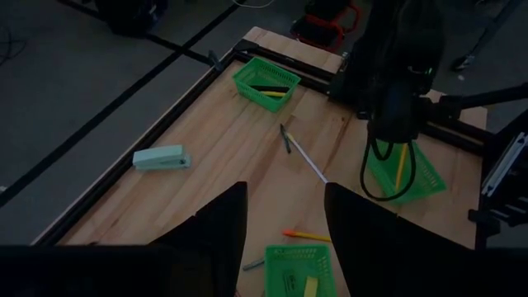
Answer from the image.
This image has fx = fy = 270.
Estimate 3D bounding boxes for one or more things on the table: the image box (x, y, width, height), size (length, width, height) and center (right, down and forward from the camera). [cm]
light green stapler: [133, 145, 58, 25]; [11.8, 3.1, 5.2]; [-22.5, 2.3, 58.9] cm

